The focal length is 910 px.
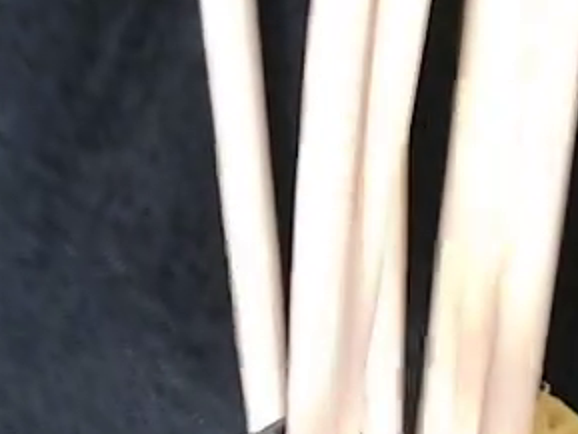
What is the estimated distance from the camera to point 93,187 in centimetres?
12.1

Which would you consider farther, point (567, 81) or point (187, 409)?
point (187, 409)

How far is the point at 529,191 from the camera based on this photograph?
0.342 ft

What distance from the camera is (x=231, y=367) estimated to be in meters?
0.125

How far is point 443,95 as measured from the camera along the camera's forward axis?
0.107 meters

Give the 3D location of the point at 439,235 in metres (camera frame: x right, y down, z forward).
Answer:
(0.019, 0.002, 0.111)

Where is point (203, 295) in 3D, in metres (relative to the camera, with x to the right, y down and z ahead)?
(-0.011, 0.010, 0.123)

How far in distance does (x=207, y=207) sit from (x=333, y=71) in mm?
26

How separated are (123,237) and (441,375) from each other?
4.5 centimetres

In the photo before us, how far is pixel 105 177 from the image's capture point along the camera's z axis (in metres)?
0.120

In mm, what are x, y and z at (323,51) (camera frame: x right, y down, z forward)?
(4, -19, 106)

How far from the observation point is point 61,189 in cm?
12.1

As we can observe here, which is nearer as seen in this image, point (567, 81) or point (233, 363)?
point (567, 81)

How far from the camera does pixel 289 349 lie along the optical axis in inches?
4.58

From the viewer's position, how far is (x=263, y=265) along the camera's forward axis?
115 mm

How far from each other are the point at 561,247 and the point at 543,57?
2.5 centimetres

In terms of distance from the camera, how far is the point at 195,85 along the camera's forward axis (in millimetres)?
115

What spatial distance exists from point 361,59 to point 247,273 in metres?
0.031

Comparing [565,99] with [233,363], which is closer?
[565,99]

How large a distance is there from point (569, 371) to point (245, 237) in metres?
0.046
